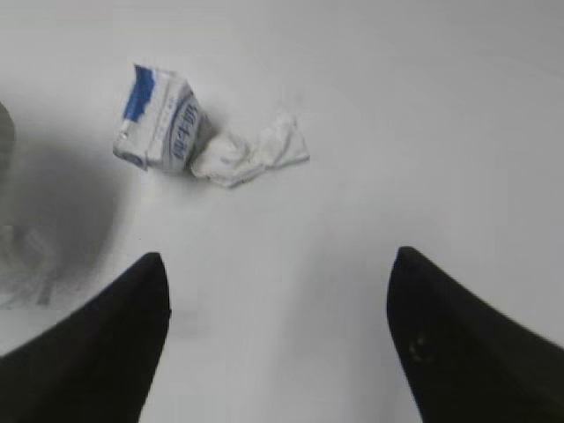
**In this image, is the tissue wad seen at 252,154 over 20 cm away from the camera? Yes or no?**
Yes.

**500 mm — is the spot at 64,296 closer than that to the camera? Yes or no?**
Yes.

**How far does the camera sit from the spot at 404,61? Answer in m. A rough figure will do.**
It's 0.42 m away.

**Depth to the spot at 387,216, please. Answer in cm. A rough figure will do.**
About 41 cm.

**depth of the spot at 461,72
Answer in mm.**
Looks like 421 mm.

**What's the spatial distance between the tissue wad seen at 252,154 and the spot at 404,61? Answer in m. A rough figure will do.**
Estimated: 0.17 m.

